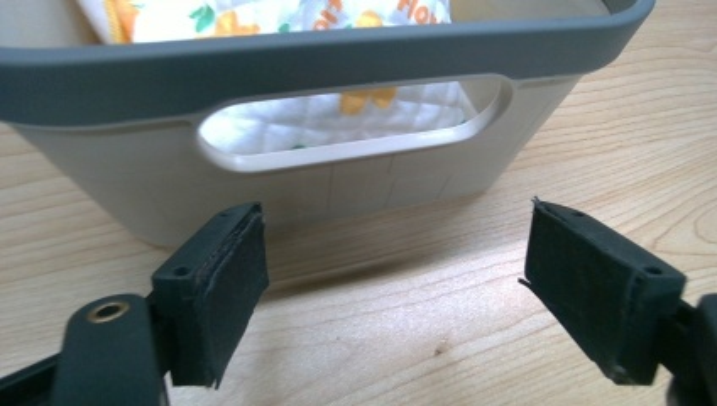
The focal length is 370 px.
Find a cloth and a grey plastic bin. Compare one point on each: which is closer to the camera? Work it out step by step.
Cloth: at (259, 127), depth ≈ 11.8 cm
Grey plastic bin: at (109, 105), depth ≈ 7.5 cm
Comparison: 7.5 < 11.8
Closer: grey plastic bin
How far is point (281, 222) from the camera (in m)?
0.146
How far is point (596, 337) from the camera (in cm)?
7.5
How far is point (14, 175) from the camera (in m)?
0.157
